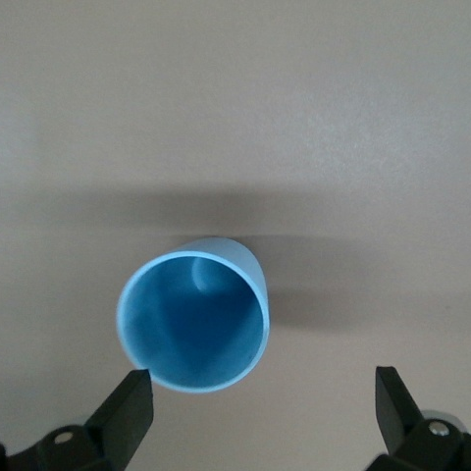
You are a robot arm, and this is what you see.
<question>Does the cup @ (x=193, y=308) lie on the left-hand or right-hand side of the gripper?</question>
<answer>left</answer>
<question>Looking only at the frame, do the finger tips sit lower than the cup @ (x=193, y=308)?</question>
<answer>yes</answer>
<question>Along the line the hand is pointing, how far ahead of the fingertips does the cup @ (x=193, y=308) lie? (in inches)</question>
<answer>4.9 in</answer>
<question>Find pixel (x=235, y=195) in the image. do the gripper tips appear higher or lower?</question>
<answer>lower</answer>
